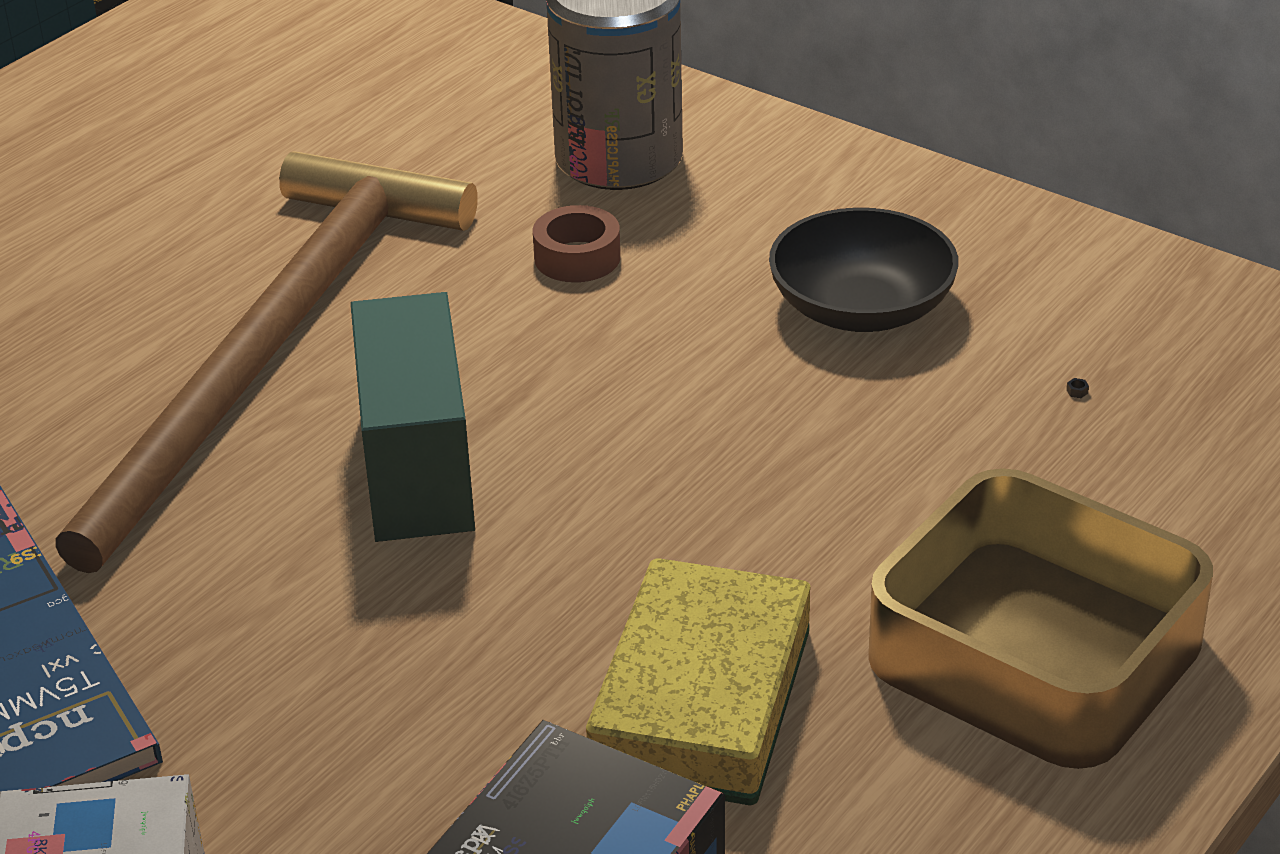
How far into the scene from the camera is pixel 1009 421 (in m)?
1.198

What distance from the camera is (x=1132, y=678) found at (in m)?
0.996

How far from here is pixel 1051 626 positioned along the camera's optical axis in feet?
3.529

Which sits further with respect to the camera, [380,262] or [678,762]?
[380,262]

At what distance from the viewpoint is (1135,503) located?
3.760 feet

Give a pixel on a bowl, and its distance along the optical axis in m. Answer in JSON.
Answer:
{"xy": [863, 268], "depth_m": 1.300}

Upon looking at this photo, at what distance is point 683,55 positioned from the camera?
6.065 ft

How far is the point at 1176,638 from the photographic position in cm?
102.6

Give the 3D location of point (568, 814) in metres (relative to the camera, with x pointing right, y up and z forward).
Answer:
(-0.021, -0.112, 0.696)

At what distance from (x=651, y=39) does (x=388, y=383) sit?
301mm

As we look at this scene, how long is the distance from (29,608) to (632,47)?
45.7 centimetres

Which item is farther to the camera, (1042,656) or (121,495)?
(121,495)

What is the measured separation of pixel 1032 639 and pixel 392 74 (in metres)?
0.615

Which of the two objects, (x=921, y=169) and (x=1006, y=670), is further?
(x=921, y=169)

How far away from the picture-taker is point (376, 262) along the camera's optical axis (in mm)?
1324

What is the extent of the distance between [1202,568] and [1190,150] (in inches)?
24.78

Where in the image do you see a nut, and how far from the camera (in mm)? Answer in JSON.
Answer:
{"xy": [1077, 388], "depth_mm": 1210}

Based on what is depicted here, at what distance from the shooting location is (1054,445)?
1182 mm

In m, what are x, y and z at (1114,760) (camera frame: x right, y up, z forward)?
(0.199, -0.140, 1.014)
